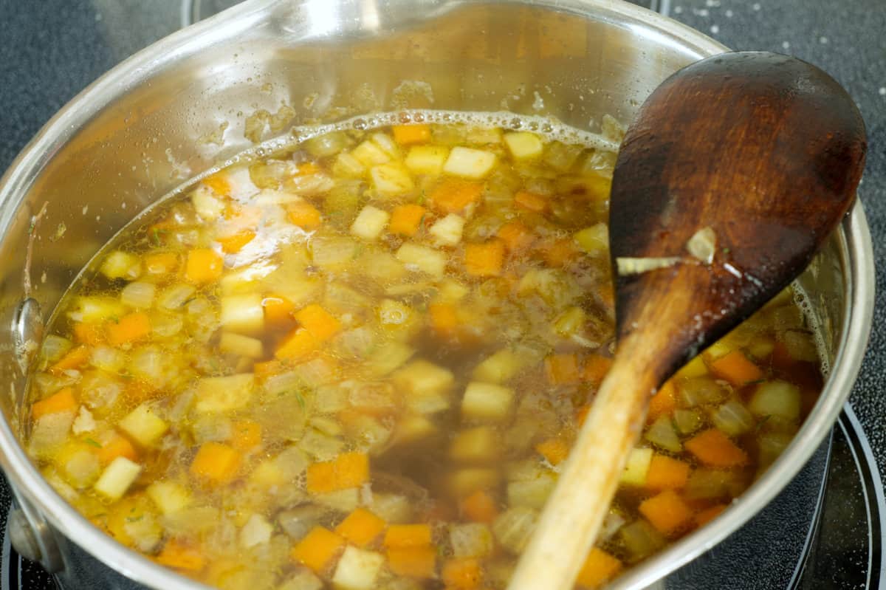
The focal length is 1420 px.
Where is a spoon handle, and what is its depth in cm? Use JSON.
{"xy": [588, 480], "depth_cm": 31.0}
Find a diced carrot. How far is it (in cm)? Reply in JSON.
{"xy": [716, 449], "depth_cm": 37.2}
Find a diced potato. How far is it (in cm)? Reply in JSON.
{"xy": [224, 393], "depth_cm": 39.0}
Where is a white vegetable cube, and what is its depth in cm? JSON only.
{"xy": [424, 386], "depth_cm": 39.1}
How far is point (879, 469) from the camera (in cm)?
40.6
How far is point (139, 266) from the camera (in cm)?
43.5
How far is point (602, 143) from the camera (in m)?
0.467
